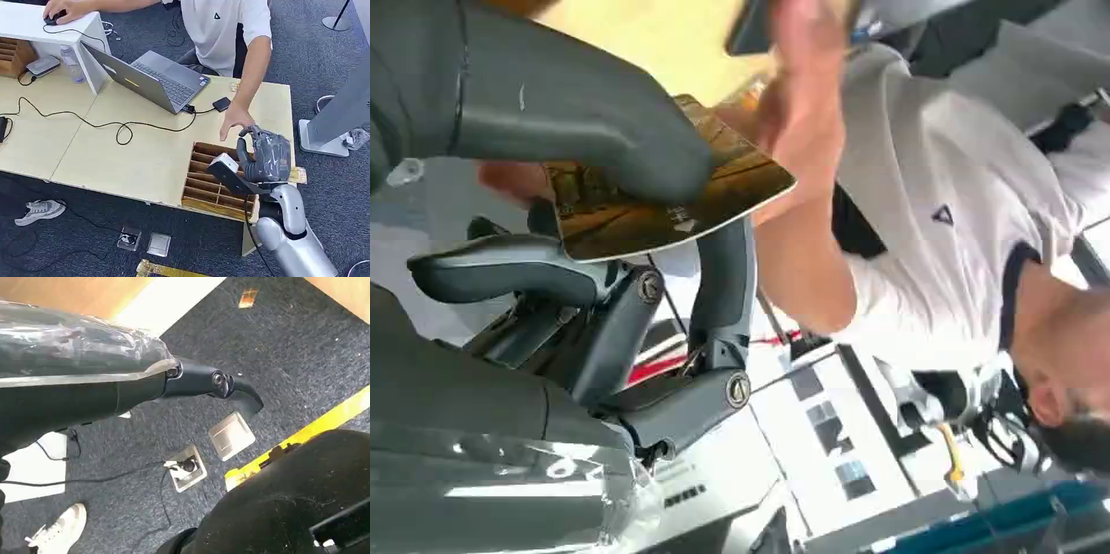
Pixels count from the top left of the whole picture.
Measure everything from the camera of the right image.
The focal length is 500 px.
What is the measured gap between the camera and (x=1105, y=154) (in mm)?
760

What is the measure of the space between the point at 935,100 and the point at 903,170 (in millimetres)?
118

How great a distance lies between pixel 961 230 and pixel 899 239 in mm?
90

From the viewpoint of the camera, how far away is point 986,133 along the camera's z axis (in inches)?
28.31

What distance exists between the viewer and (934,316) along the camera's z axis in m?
0.625

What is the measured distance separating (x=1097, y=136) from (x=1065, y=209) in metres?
0.121

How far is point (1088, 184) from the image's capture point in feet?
2.538

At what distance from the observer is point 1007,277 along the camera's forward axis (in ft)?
2.269

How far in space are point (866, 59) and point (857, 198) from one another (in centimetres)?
22.1

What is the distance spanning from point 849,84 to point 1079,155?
36.5 cm

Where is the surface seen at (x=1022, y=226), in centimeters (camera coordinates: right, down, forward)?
(38.4, -6.9, 70.9)

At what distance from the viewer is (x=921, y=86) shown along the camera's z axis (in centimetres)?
71.8

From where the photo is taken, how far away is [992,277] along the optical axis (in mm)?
674

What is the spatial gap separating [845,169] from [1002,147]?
0.233 metres

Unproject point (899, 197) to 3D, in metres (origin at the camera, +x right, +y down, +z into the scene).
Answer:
(0.201, -0.100, 0.648)

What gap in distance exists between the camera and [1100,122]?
76.9 cm

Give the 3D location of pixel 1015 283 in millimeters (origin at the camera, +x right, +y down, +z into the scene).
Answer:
(366, 9, 694)

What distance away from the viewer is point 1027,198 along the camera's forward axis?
2.372ft
